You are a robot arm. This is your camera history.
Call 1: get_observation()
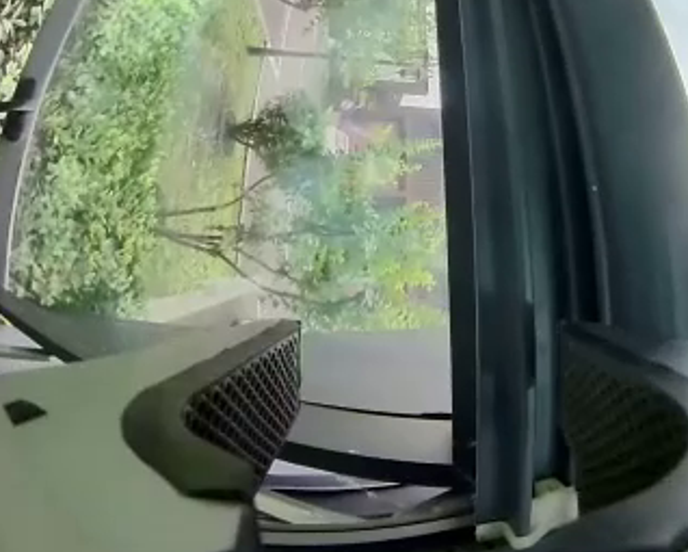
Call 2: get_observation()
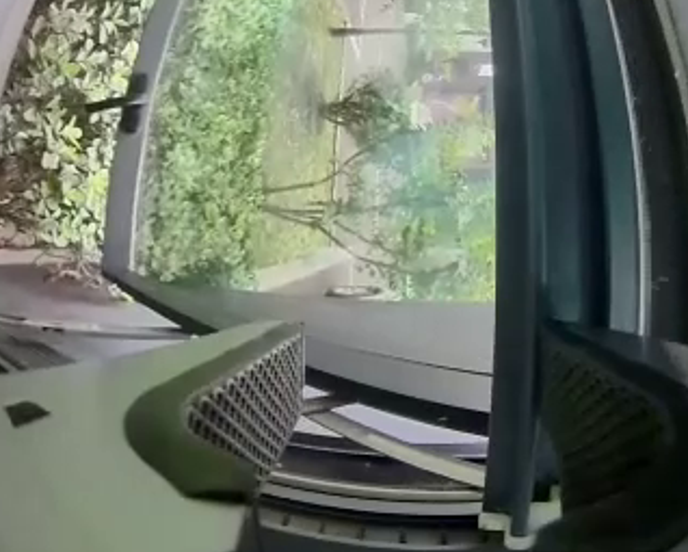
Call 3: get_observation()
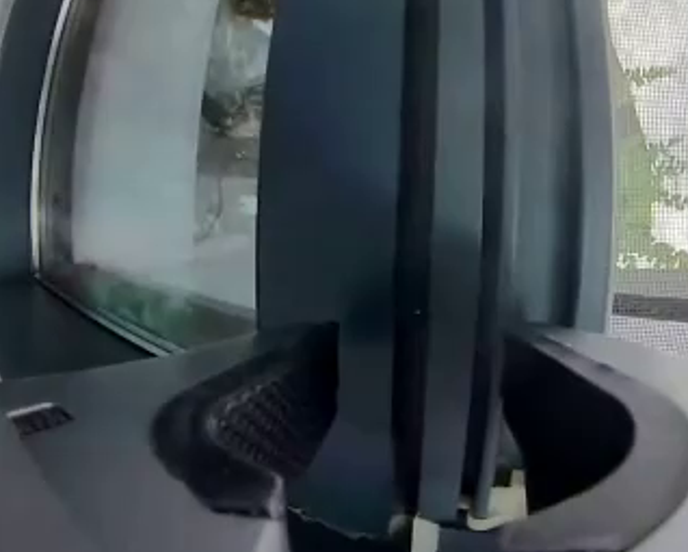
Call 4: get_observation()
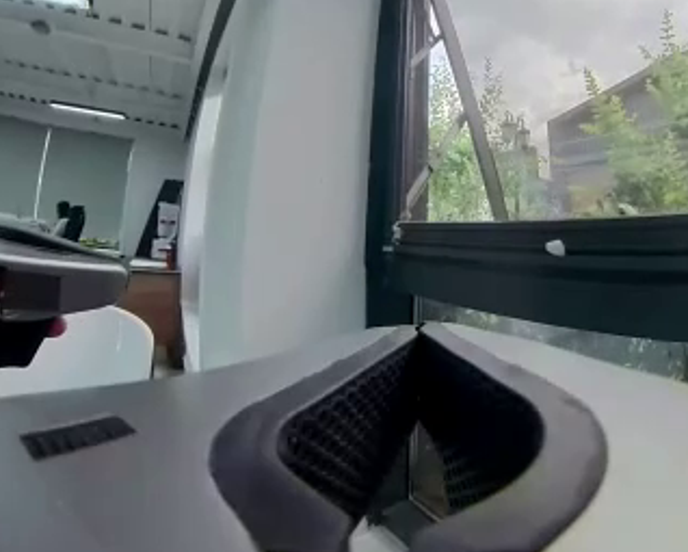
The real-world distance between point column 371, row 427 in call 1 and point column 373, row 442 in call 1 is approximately 1.4 cm.
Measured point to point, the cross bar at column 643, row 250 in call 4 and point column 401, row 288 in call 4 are 43.6 cm apart.
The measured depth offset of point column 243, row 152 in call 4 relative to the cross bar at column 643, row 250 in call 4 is 30.1 cm.
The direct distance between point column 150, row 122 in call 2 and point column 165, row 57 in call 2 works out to 14.1 cm.
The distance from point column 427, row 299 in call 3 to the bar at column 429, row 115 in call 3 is 6.3 cm.
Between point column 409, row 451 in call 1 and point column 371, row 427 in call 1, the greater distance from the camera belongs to point column 371, row 427 in call 1.
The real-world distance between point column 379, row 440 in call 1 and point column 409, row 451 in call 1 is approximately 2.0 cm.
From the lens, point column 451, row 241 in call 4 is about 50.5 cm away.
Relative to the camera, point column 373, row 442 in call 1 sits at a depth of 19.1 cm.
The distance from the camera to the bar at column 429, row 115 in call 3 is 8.9 cm.
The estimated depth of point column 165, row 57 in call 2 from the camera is 55.8 cm.
